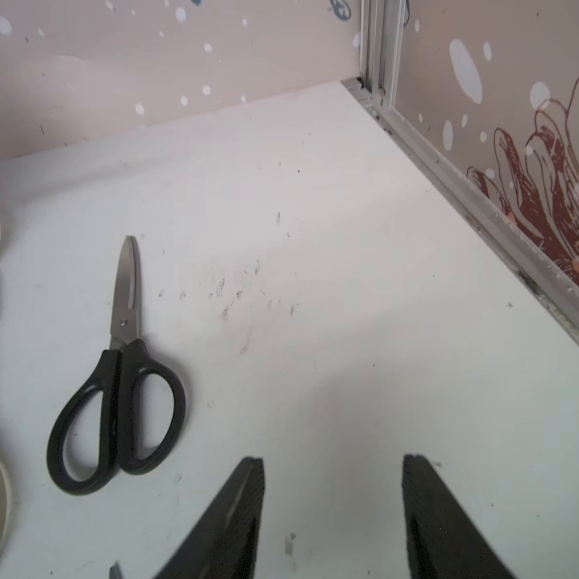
Prompt: Is the large black scissors left or right of the robot hand?
Response: left

Prompt: Along the tool's pointing axis, how far past the tip is the large black scissors (centimeters)? Round it. Don't use digits.
Response: nine centimetres

